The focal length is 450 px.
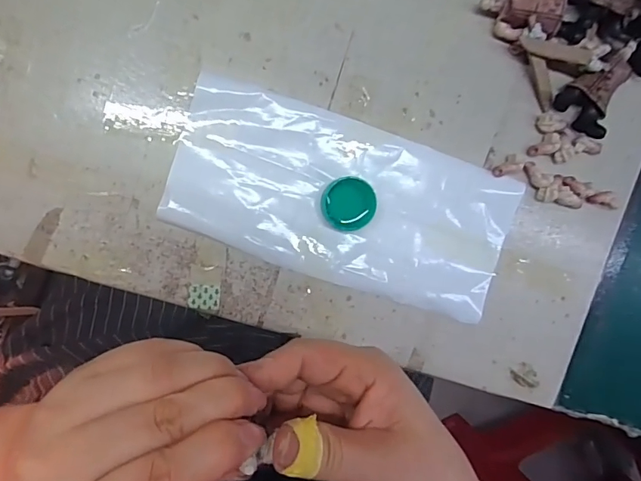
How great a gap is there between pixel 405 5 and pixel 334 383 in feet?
0.734

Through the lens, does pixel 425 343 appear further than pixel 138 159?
Yes

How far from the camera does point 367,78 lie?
0.279 metres

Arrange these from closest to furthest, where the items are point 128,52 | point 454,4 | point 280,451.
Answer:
1. point 280,451
2. point 128,52
3. point 454,4

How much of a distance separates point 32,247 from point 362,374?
0.655 feet

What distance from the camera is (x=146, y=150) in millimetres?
258

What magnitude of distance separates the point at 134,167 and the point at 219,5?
10.6 centimetres

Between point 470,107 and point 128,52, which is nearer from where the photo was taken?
point 128,52

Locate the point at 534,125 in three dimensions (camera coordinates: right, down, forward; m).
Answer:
(0.135, -0.073, 0.298)

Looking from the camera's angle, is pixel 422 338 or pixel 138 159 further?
pixel 422 338

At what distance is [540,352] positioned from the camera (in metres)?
0.317

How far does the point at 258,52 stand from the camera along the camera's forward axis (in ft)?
0.870

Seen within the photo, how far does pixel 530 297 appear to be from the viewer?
0.313 m

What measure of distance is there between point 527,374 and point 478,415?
890 millimetres

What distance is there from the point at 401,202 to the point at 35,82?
8.90 inches

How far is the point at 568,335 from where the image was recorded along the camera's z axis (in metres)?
0.319

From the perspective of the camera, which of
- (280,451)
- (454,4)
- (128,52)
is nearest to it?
(280,451)

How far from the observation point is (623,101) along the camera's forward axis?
12.44 inches

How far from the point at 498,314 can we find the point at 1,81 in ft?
1.098

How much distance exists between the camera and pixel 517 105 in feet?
0.969

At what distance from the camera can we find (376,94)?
28.2cm

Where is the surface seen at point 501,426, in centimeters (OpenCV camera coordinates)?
(41.7, 43.2, 108.1)

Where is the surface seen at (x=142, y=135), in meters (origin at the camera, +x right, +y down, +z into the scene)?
(-0.104, -0.061, 0.257)
